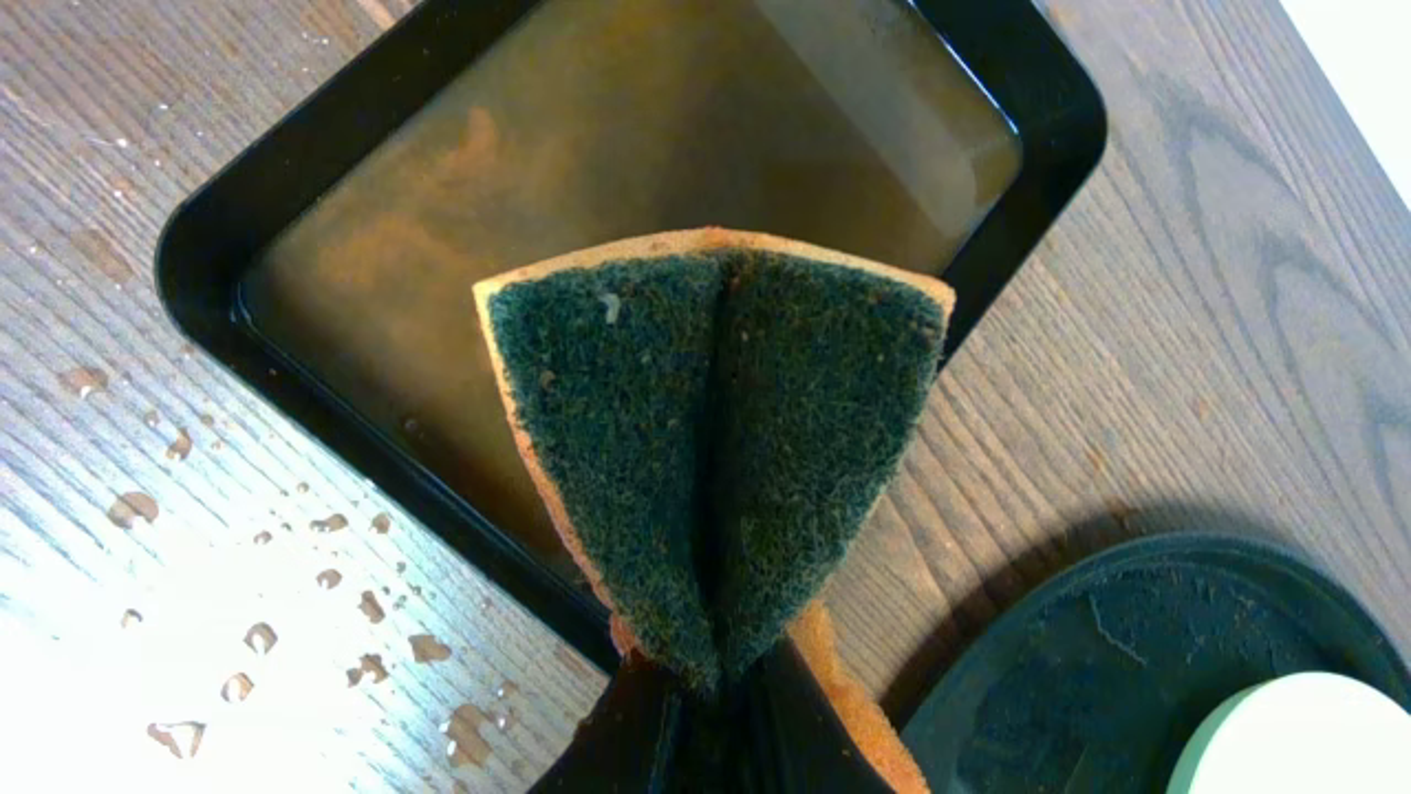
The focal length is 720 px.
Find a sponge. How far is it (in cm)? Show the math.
Location: (713, 353)
Edge pixels: (545, 501), (930, 387)
Apparent span = √((930 − 545)² + (501 − 387)²) = 402 px
Actual span ≈ 4.2 cm
Distance from the camera = focal length × actual span ÷ apparent span = 720 × 4.2 ÷ 402 = 7.5 cm
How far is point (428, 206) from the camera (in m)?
0.225
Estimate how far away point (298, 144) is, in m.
0.189
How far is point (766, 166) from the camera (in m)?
0.262
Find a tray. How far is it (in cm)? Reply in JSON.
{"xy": [457, 43], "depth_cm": 21.8}
